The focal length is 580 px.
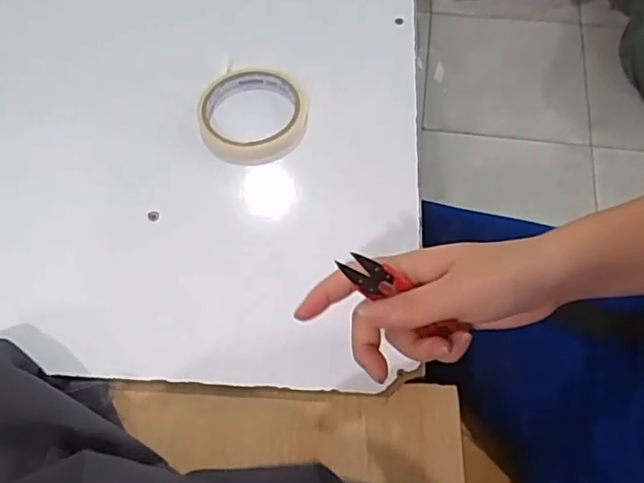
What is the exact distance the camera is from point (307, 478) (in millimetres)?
359

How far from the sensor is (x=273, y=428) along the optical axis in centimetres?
40.7

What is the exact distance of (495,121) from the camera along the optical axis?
4.775 ft

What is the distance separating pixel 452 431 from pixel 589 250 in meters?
0.154

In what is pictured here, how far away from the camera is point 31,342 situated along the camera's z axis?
423mm

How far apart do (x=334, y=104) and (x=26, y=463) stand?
117.1cm

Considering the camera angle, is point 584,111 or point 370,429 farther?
point 584,111

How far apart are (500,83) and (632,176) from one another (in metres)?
0.392

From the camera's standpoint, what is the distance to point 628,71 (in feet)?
5.003

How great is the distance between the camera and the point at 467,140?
1.431 meters

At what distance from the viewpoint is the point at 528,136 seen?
1435mm

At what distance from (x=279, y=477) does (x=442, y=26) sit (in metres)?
1.500

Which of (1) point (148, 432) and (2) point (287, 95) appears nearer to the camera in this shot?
(1) point (148, 432)

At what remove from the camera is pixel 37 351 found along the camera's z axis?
0.422m

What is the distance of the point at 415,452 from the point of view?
40.0cm

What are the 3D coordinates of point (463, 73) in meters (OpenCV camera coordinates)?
(0.368, -0.437, 1.520)

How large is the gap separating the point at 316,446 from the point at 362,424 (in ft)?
0.113

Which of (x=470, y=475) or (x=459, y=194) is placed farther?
(x=459, y=194)

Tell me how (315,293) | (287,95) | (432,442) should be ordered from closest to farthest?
1. (315,293)
2. (432,442)
3. (287,95)

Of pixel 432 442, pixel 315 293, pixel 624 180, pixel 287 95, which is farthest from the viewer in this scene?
pixel 624 180

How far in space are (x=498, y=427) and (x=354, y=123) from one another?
1024 mm

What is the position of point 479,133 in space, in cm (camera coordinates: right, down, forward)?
(38.8, -26.7, 144.7)

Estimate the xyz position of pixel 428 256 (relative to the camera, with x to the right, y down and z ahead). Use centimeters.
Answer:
(6.2, 0.9, 34.3)
